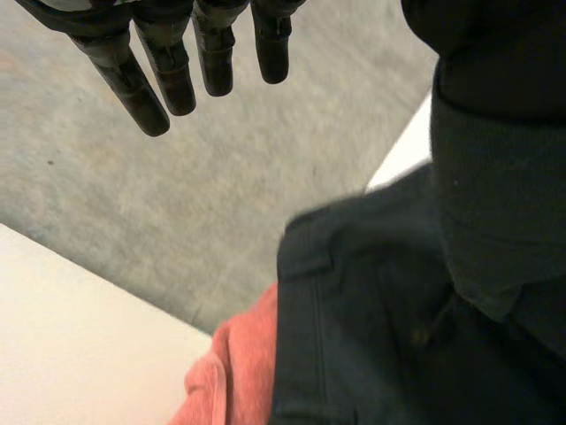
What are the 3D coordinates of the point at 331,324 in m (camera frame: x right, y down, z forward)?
(0.038, 0.089, 0.282)

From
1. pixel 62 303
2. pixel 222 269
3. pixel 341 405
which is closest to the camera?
pixel 341 405

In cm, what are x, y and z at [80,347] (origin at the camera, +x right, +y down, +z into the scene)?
(-29.7, 19.3, 50.2)

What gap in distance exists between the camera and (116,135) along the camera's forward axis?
0.56 m

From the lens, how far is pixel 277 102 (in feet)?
1.97

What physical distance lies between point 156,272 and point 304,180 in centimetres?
30.9

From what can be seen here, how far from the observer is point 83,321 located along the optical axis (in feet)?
1.73

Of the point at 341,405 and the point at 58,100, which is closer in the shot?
the point at 341,405

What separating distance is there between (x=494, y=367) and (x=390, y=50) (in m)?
0.58

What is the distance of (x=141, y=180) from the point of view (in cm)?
57.8

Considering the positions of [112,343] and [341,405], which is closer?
[341,405]

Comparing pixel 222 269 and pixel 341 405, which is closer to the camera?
pixel 341 405

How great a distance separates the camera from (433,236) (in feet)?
0.82

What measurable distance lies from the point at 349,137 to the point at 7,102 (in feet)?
1.82

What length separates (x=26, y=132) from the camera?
0.54 meters

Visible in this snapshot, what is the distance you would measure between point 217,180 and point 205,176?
0.86 inches

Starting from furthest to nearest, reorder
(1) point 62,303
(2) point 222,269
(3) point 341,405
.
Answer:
1. (2) point 222,269
2. (1) point 62,303
3. (3) point 341,405

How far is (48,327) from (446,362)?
52.3 centimetres

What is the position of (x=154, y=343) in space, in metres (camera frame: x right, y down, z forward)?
(-0.215, 0.212, 0.573)

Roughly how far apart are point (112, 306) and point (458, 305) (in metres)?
0.53

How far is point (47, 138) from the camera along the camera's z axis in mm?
543

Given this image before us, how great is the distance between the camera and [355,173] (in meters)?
0.65

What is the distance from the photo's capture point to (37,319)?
0.49m
